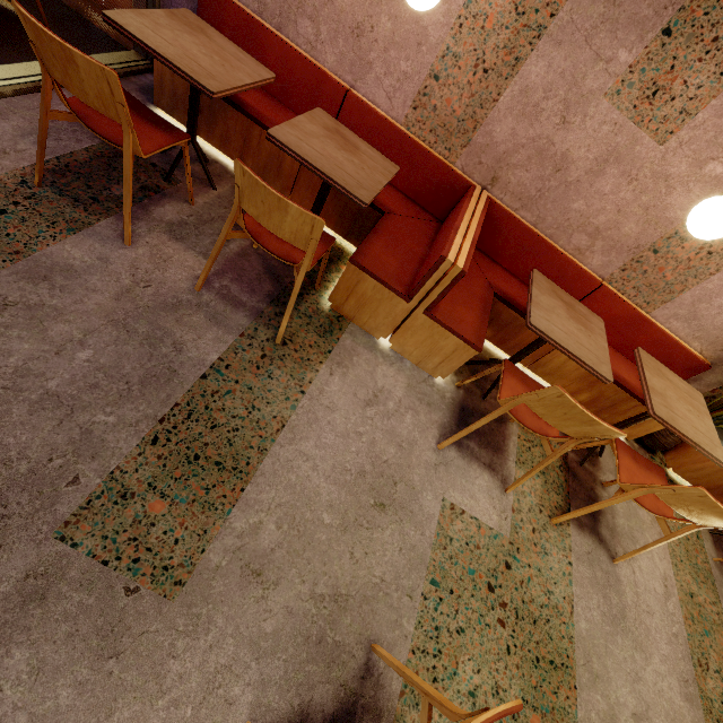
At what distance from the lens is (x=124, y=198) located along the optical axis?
6.17ft

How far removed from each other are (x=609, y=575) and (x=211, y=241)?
3406mm

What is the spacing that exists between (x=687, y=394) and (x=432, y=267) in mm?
2108

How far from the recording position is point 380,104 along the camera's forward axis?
266 cm

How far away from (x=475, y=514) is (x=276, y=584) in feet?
3.99

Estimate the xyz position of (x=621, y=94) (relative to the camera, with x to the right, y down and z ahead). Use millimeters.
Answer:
(1569, -1609, 2178)

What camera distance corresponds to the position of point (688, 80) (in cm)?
205

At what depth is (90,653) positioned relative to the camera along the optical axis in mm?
1191

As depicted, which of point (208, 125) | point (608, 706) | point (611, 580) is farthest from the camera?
point (208, 125)

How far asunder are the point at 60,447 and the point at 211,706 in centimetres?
110

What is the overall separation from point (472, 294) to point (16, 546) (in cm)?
265

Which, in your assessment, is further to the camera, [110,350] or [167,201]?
[167,201]

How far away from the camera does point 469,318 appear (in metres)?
2.42

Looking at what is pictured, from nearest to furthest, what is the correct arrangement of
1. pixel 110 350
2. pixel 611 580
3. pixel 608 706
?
pixel 110 350, pixel 608 706, pixel 611 580

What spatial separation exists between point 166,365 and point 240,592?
42.7 inches

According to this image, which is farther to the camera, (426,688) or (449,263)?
(449,263)

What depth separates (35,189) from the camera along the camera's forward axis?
77.9 inches

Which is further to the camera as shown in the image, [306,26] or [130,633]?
[306,26]

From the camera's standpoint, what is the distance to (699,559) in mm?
2902

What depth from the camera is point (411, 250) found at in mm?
2539

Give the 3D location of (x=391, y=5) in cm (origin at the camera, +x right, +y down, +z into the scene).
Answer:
(19, -224, 228)

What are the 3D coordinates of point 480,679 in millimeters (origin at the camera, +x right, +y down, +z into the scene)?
(558, 1488, 1691)

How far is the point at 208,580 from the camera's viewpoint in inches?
56.3
